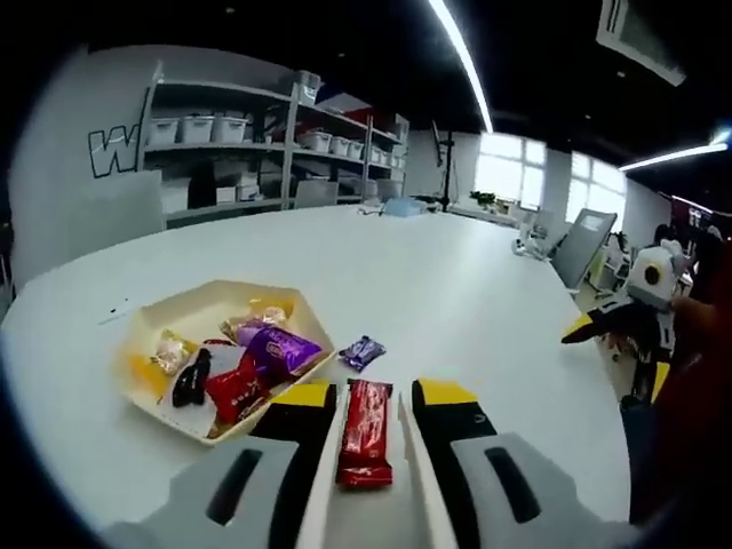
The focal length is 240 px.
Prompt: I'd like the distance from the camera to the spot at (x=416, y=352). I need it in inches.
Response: 9 inches

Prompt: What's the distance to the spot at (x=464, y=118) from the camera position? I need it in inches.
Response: 164 inches

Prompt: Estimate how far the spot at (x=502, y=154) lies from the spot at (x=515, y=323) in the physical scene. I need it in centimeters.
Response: 561 centimeters

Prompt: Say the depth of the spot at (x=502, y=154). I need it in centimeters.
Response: 434 centimeters

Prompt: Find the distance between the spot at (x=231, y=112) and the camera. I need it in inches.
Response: 73 inches

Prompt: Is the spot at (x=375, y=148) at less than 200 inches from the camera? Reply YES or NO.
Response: YES

